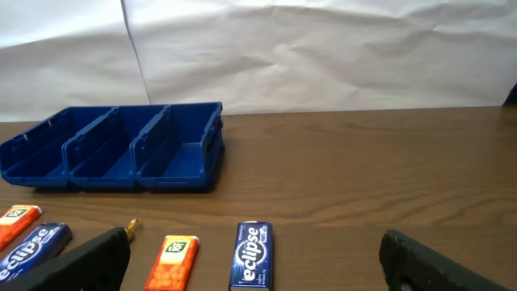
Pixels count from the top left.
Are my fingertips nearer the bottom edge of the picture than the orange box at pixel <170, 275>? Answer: No.
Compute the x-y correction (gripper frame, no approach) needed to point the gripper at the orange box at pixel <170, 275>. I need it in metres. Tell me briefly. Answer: Shift 0.086 m left and 0.155 m down.
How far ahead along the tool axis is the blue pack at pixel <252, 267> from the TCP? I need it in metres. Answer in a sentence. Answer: To be level with the blue pack at pixel <252, 267>, the gripper must still advance 0.092 m.
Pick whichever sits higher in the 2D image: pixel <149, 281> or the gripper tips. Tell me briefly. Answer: In the 2D image, the gripper tips appear higher than pixel <149, 281>.
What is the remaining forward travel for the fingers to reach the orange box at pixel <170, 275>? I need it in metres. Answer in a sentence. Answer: The fingertips would draw level with the orange box at pixel <170, 275> after a forward move of 0.091 m.
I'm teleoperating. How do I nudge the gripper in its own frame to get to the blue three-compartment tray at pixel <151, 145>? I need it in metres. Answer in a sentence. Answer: Move the gripper 0.162 m left, 0.110 m down and 0.271 m forward.
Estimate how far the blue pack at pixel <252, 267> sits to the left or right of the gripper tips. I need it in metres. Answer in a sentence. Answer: The sideways correction needed to align the end effector with the blue pack at pixel <252, 267> is 0.006 m left.
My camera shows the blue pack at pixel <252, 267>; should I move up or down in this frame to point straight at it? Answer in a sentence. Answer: For the jaws to point directly at the blue pack at pixel <252, 267>, the camera frame direction is down.
